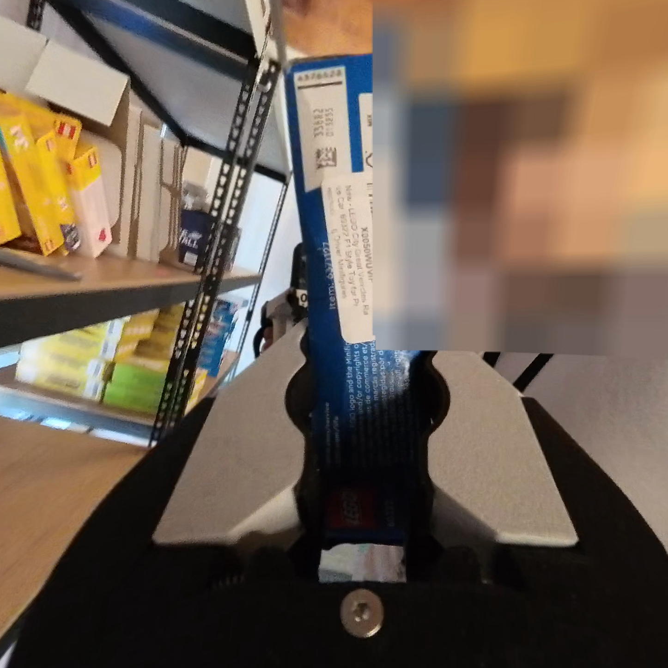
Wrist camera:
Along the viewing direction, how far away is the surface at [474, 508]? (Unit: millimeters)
63 mm
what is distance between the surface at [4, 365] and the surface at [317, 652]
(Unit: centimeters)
168.2 cm
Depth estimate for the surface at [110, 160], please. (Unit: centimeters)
70.6 cm
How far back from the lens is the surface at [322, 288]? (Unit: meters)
0.116 m
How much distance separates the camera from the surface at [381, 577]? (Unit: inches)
13.0 in
